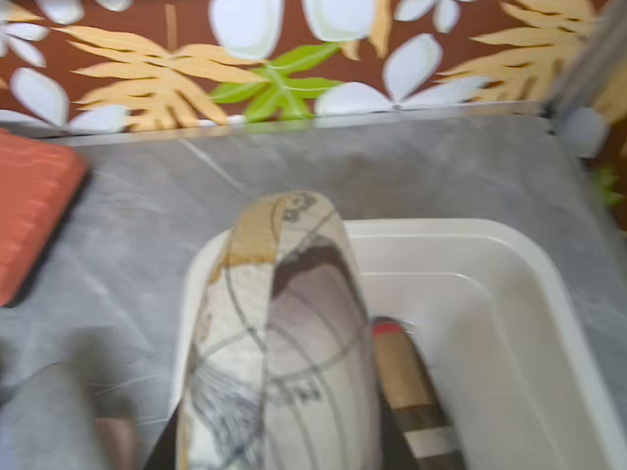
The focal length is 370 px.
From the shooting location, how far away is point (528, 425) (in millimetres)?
258

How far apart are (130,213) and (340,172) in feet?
0.911

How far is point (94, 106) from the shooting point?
47.5 centimetres

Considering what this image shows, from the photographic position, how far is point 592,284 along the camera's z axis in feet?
1.461

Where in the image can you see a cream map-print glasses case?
[280,326]

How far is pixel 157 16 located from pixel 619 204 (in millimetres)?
602

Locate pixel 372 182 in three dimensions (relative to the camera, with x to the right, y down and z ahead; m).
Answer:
(0.071, -0.065, 0.487)

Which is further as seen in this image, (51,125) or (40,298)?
(51,125)

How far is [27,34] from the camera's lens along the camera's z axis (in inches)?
14.58

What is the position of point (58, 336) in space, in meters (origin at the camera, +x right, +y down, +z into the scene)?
(-0.281, 0.104, 0.378)

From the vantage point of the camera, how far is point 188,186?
46.8 centimetres

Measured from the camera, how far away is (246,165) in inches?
19.17

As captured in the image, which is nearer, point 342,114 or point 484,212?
point 484,212

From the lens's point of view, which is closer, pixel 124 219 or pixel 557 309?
pixel 557 309

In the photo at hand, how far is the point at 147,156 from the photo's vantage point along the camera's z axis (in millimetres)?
483

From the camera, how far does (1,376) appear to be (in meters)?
0.358

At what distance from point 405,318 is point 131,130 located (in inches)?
17.77

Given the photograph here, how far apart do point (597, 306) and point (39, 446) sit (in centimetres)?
53.6
